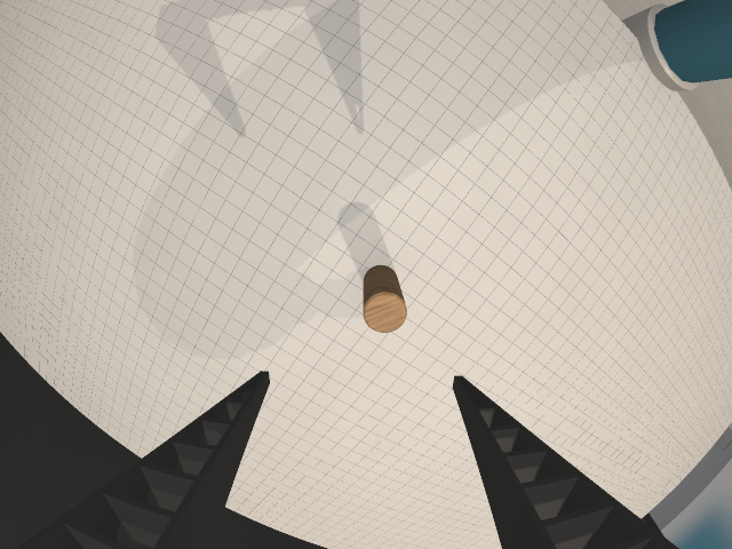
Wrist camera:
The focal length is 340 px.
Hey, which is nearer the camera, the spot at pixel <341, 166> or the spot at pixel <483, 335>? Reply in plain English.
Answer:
The spot at pixel <341, 166> is nearer.
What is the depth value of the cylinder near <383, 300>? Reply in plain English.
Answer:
The cylinder near <383, 300> sits about 19.6 cm away.
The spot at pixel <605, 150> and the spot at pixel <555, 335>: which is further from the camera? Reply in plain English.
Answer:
The spot at pixel <555, 335>.
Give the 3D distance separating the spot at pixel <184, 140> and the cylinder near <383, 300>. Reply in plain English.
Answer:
The distance is about 19.4 cm.
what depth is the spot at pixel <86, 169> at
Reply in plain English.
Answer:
Its depth is about 22.6 cm.
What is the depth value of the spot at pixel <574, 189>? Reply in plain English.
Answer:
About 23.6 cm.
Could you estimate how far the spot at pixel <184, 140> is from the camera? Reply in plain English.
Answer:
22.4 cm or so.
